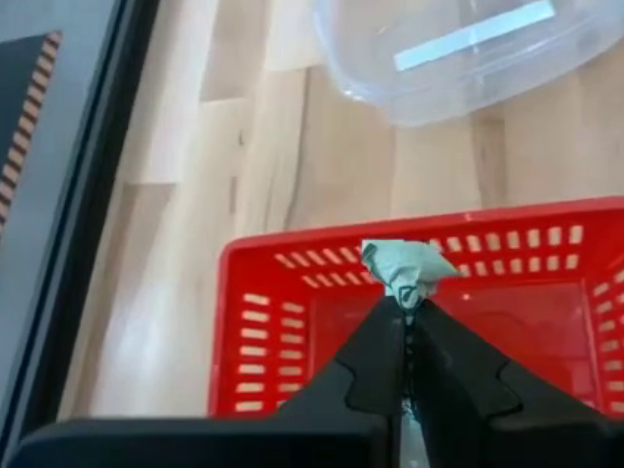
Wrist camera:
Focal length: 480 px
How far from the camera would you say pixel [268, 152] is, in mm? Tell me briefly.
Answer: The camera is separated from pixel [268, 152] by 270 millimeters.
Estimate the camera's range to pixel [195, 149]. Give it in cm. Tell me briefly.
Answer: The camera sees pixel [195, 149] at a depth of 29.3 centimeters.
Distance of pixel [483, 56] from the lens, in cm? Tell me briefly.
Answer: Pixel [483, 56] is at a depth of 23.1 centimeters.
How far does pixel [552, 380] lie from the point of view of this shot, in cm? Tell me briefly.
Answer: From the viewpoint of this photo, pixel [552, 380] is 17.6 centimeters away.
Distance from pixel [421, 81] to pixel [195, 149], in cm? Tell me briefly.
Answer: The straight-line distance between pixel [195, 149] and pixel [421, 81] is 13.8 centimeters.
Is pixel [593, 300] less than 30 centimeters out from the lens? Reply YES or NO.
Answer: YES
